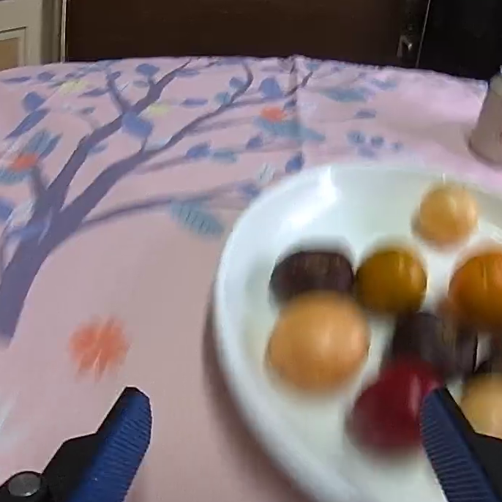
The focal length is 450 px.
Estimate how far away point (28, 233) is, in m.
0.257
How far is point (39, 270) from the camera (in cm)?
23.7
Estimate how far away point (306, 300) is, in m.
0.207
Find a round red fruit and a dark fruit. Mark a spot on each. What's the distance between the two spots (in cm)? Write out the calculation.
Round red fruit: pixel (386, 411), depth ≈ 16.0 cm
Dark fruit: pixel (317, 269), depth ≈ 21.6 cm
Gap in the image plane ≈ 5.9 cm
Depth gap = 21.6 − 16.0 = 5.6 cm
Straight-line distance = √(gap in the image plane² + depth gap²) = √(5.9² + 5.6²) = 8.1 cm
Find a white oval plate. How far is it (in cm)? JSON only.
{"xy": [354, 206], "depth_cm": 28.4}
